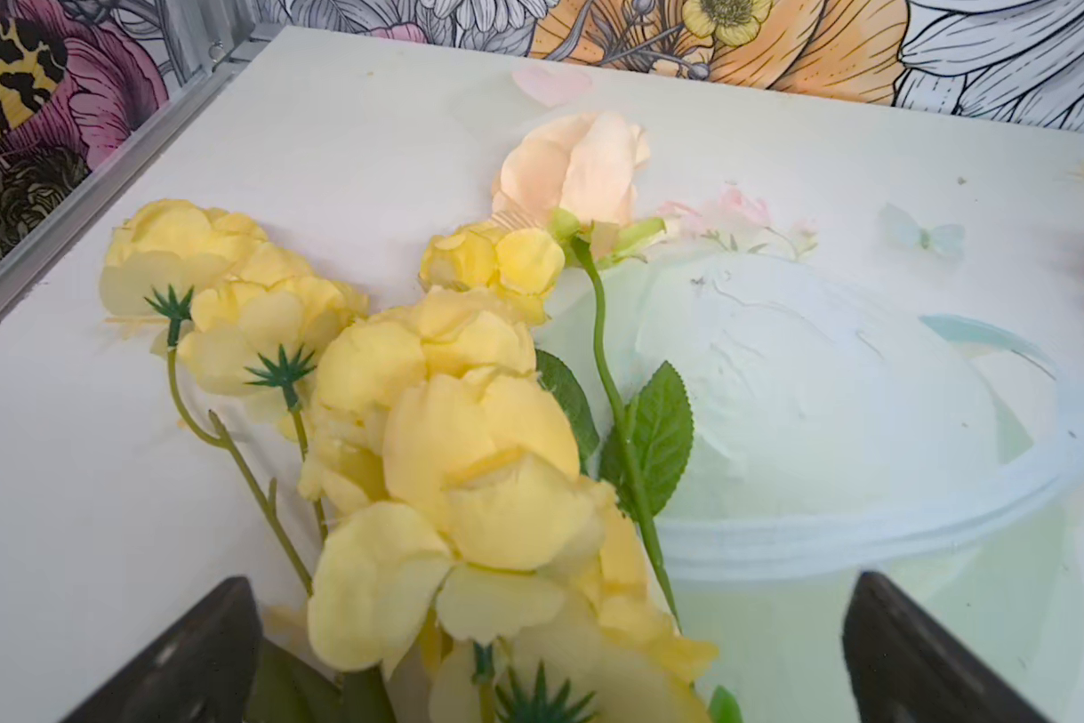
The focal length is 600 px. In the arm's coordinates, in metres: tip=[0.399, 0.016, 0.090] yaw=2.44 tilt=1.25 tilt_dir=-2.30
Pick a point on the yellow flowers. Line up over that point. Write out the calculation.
Yellow flowers: pixel (463, 461)
Spot straight below the gripper: (549, 660)
Gap right in the picture ~ -0.017 m
Gap up in the picture ~ 0.021 m
Picture right, in the arm's axes = (cos(yaw), sin(yaw)) = (cos(2.44), sin(2.44)) = (-0.764, 0.645)
Picture up, in the arm's axes = (-sin(yaw), cos(yaw)) = (-0.645, -0.764)
Move = gap right * picture right + gap up * picture up = -0.017 * (-0.764, 0.645) + 0.021 * (-0.645, -0.764) = (-0.001, -0.027) m
Goal = tip + move = (0.399, 0.016) + (-0.001, -0.027) = (0.398, -0.011) m
Distance to move = sqrt((-0.001)**2 + (-0.027)**2) = 0.027 m
Lined up before the move (within 0.02 m)? 0.027 >= 0.02, so no
